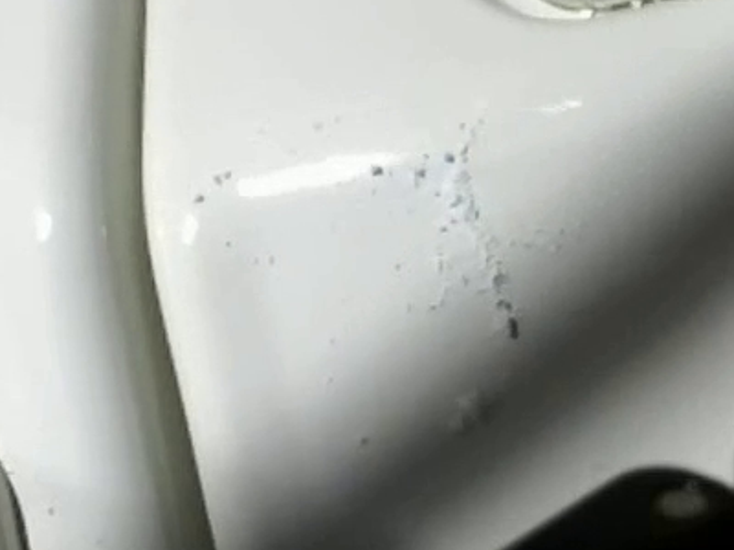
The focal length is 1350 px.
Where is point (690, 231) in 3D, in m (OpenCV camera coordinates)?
(0.067, -0.009, 0.275)

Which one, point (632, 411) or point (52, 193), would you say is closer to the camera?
point (632, 411)

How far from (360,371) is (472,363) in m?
0.024

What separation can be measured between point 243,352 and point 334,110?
0.055m

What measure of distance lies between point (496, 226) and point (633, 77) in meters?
0.043

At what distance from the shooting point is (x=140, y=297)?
0.307m

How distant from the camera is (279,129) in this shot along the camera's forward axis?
0.301 m

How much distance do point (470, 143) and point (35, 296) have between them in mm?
98

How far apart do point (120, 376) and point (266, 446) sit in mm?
34

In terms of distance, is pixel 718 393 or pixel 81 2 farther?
pixel 81 2

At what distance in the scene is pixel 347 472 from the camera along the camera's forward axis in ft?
0.967

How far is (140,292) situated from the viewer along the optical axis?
307mm

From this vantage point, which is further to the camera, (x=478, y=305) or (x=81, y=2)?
(x=81, y=2)

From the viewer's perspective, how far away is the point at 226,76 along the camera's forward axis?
312 mm

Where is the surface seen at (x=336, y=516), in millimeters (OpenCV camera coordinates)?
(-6, 51, 296)

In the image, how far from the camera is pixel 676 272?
276mm

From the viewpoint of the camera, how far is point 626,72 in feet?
0.918

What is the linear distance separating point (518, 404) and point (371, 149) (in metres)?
0.063

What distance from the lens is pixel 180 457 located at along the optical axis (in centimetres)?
30.5

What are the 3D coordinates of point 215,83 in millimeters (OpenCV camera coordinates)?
(-32, -43, 312)

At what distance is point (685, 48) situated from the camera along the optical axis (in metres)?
0.277
